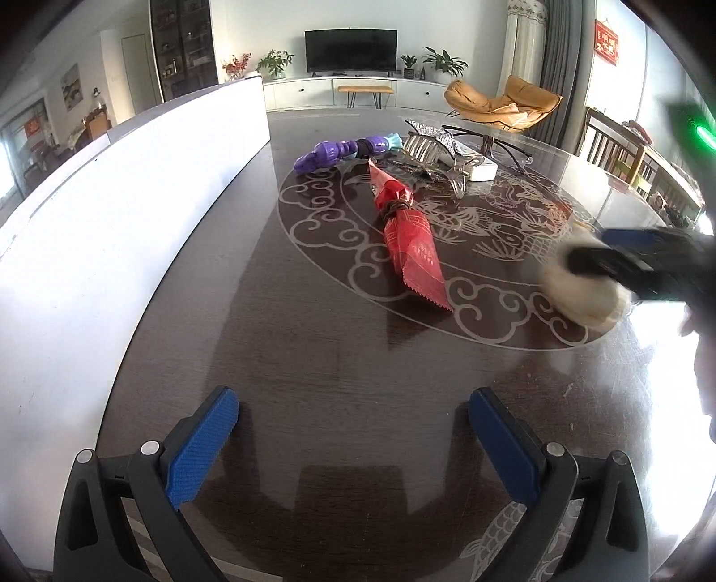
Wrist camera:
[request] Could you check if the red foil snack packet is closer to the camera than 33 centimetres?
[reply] Yep.
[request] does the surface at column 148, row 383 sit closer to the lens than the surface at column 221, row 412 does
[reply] Nope.
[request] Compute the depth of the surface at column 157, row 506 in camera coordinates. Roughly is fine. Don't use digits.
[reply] Four centimetres.
